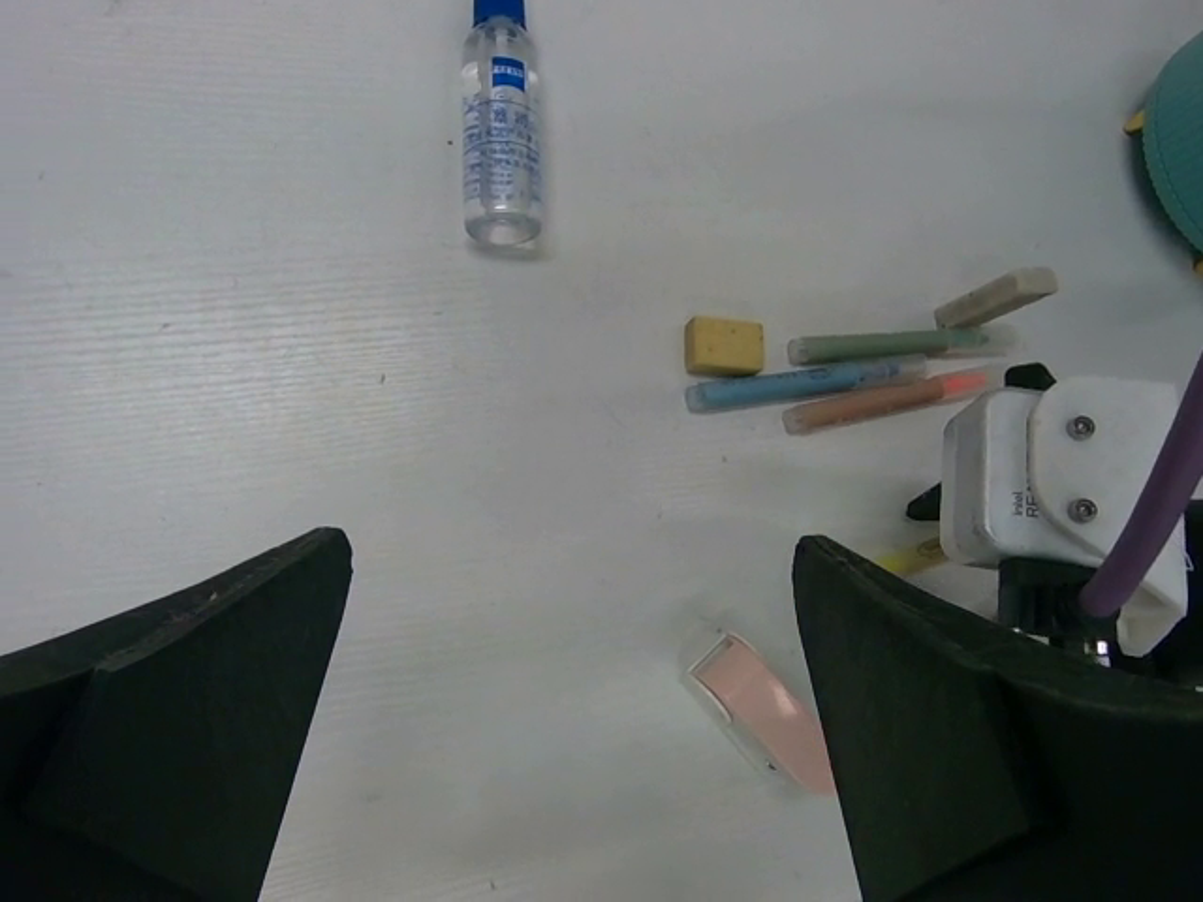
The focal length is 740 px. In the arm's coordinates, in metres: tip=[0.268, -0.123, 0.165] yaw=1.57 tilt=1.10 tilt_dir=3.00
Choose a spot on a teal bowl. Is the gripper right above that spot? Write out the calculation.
Teal bowl: at (1175, 102)
Spot straight below the gripper: (485, 576)
Offset right in the image ≈ 0.334 m
Offset up in the image ≈ 0.238 m
Image right, in the arm's axes = (cos(yaw), sin(yaw)) = (cos(1.57), sin(1.57)) = (0.001, 1.000)
Image up, in the arm's axes = (-sin(yaw), cos(yaw)) = (-1.000, 0.001)
Move = offset right × image right + offset up × image up = 0.334 × (0.001, 1.000) + 0.238 × (-1.000, 0.001) = (-0.238, 0.334) m
New position = tip + move = (0.268, -0.123) + (-0.238, 0.334) = (0.030, 0.211) m
Length of the move = √((-0.238)² + 0.334²) = 0.410 m
Lined up (within 0.02 m)? 0.410 ≥ 0.02, so no
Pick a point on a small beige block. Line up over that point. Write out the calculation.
Small beige block: at (720, 346)
Spot straight below the gripper: (485, 576)
Offset right in the image ≈ 0.096 m
Offset up in the image ≈ 0.098 m
Image right, in the arm's axes = (cos(yaw), sin(yaw)) = (cos(1.57), sin(1.57)) = (0.001, 1.000)
Image up, in the arm's axes = (-sin(yaw), cos(yaw)) = (-1.000, 0.001)
Move = offset right × image right + offset up × image up = 0.096 × (0.001, 1.000) + 0.098 × (-1.000, 0.001) = (-0.098, 0.096) m
New position = tip + move = (0.268, -0.123) + (-0.098, 0.096) = (0.170, -0.027) m
Length of the move = √((-0.098)² + 0.096²) = 0.137 m
Lined up to begin with (within 0.02 m)? 0.137 ≥ 0.02, so no
